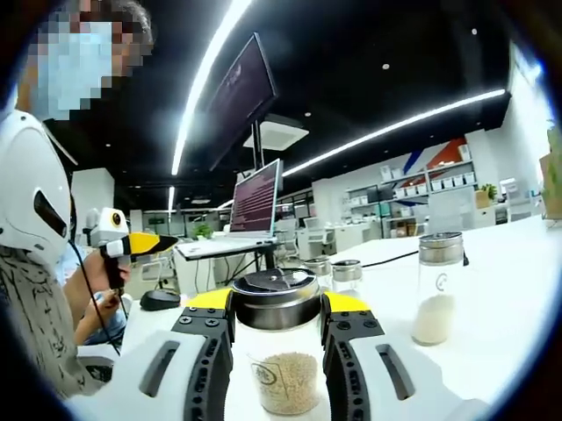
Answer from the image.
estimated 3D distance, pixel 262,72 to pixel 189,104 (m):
2.1
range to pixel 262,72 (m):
0.5
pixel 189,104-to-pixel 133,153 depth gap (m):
1.0
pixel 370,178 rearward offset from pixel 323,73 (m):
3.1
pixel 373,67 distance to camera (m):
1.7
